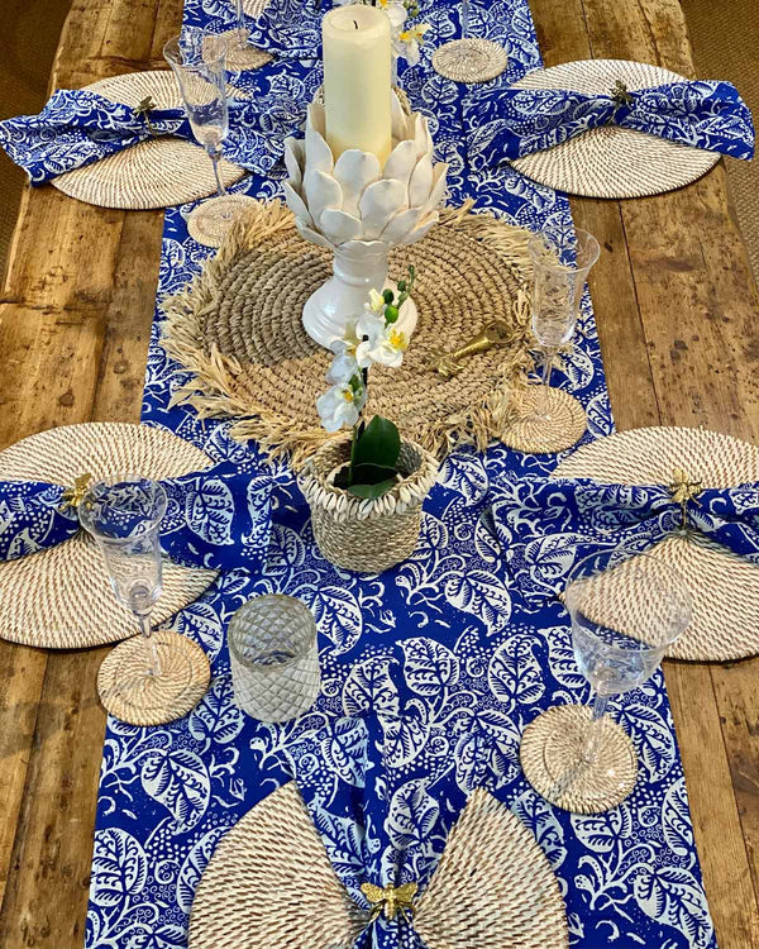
How much is the width of the woven basket planter (m)?
Answer: Approximately 0.14m.
How much distance lies between the woven basket planter at (366, 516) and the textured glass tumbler at (273, 658), point to point (m)?
Answer: The distance is about 0.17m.
What is the length of the white ceramic candle holder at its widest or tallest, whichever is longer (m)?
Answer: I make the white ceramic candle holder about 0.29m.
How wide does the textured glass tumbler measure (m)?
Answer: Around 0.09m across.
teleop here, will the white ceramic candle holder fit between the pads at 0.09m open?
Answer: no
The white rattan placemat at (611, 143) vs the textured glass tumbler, which is nearer the lens?
Answer: That would be the textured glass tumbler.
